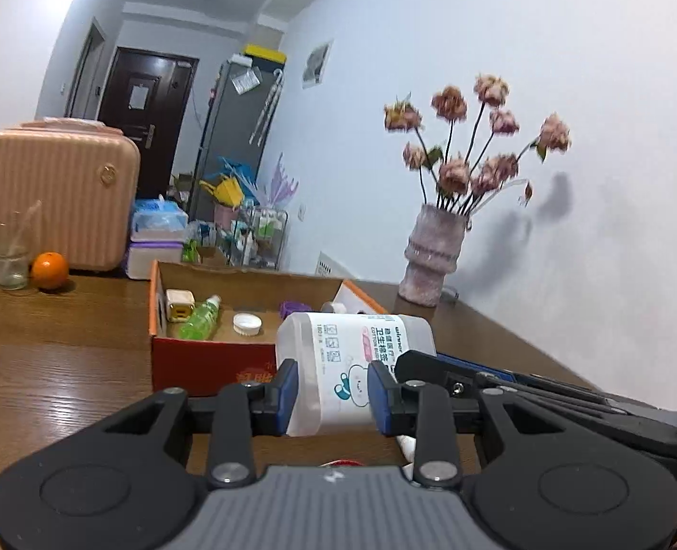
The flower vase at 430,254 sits 820 mm from the camera.
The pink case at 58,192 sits 426 mm from the camera.
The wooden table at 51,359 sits 292 mm from the camera.
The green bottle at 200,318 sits 437 mm from the camera.
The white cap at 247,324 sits 489 mm from the camera.
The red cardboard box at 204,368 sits 324 mm from the camera.
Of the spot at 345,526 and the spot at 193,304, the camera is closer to the spot at 345,526.
